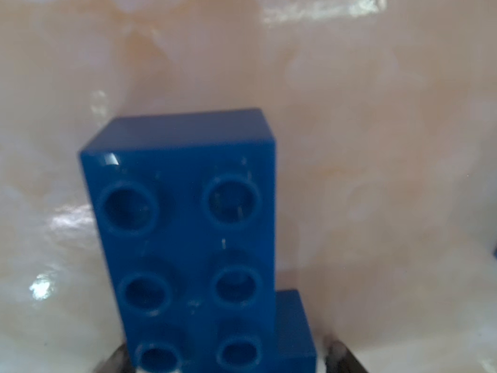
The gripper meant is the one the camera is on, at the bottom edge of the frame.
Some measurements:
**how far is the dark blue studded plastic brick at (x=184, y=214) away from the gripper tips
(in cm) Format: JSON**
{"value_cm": 6.2}

